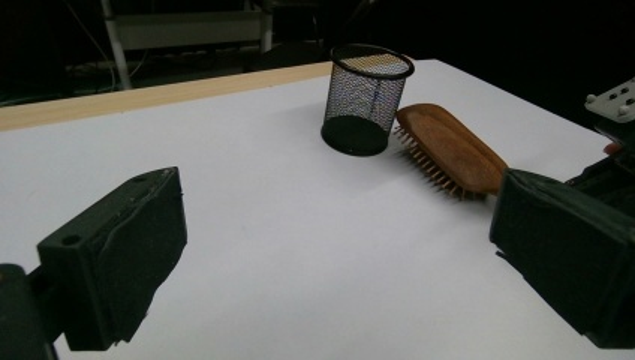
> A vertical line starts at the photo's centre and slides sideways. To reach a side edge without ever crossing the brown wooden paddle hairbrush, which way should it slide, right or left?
left
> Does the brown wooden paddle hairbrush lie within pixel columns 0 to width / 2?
no
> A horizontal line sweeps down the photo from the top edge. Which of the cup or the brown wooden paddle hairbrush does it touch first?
the cup
